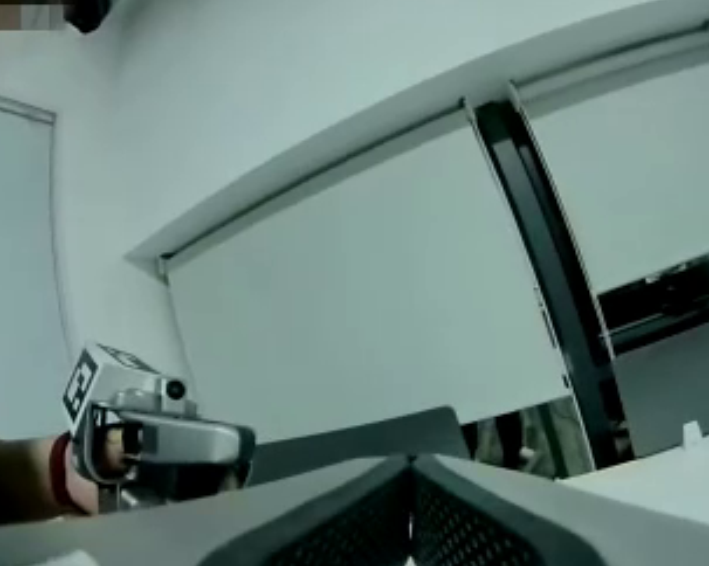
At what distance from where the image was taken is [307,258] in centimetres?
111.0

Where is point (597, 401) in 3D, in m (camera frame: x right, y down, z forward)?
(0.661, 0.333, 0.806)

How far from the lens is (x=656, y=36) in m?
0.667

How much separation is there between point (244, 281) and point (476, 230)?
30.79 inches

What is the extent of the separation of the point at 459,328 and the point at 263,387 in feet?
2.281

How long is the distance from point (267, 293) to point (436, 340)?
0.573 metres

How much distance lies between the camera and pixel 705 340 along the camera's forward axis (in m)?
0.489

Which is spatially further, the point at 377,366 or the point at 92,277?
the point at 92,277

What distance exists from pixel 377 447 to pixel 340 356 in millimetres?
319

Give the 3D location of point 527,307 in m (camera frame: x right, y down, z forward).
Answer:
(0.442, 0.064, 0.836)

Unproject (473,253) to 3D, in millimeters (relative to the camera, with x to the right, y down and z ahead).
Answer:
(313, -79, 896)

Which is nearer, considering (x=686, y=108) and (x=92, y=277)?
(x=686, y=108)

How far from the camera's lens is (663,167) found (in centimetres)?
71.0

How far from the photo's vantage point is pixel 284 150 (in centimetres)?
97.0

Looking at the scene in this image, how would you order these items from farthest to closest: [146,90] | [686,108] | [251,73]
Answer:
[146,90] → [251,73] → [686,108]

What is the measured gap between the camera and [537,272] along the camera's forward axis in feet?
2.782

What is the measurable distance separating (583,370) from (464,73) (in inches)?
33.78

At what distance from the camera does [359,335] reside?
1.036 metres

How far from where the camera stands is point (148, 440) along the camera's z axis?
235 millimetres

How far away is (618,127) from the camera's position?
760mm

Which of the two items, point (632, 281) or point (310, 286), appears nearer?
point (632, 281)

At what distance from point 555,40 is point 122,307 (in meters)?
1.609

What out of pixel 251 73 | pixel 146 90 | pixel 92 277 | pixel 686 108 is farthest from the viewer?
pixel 146 90
